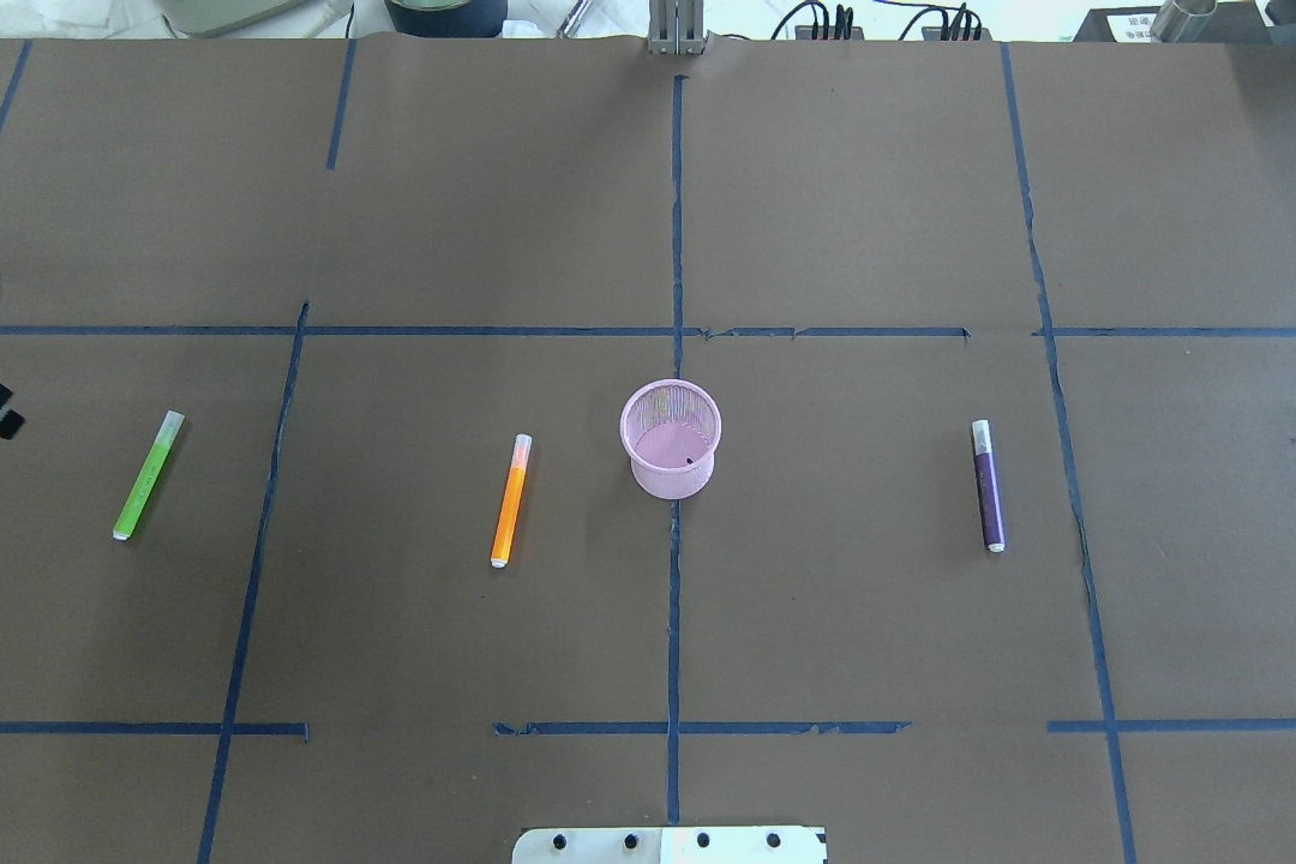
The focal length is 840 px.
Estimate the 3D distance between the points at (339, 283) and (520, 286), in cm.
19.6
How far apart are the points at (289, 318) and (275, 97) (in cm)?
30.4
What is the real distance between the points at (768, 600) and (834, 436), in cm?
18.2
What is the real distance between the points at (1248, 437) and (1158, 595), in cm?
20.4
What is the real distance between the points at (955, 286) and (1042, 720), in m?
0.453
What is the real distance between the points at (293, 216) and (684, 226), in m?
0.438
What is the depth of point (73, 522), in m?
0.820
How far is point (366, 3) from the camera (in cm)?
119.7
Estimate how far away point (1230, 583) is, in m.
0.807
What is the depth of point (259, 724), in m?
0.757
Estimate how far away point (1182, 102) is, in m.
1.021
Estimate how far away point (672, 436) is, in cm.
85.2
